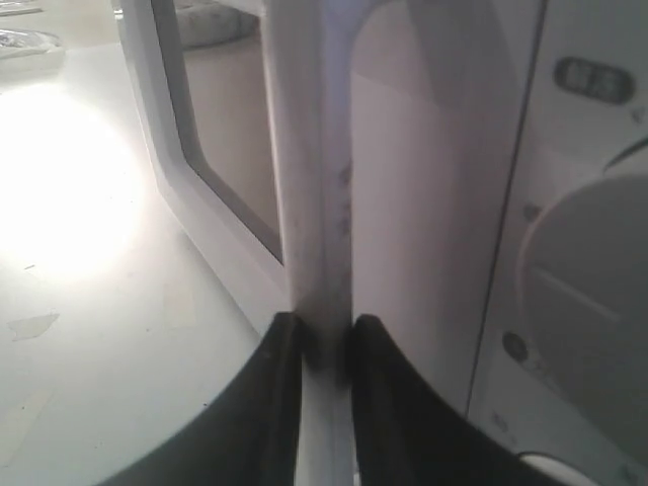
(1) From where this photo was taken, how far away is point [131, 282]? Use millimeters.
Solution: about 349 millimeters
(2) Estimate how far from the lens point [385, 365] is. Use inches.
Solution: about 3.5 inches
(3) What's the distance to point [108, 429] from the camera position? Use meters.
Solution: about 0.253 meters
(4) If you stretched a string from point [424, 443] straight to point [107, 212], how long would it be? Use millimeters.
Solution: about 413 millimeters
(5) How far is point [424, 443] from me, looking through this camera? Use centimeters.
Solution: about 6.8 centimeters
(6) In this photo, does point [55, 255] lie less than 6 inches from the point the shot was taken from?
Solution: no
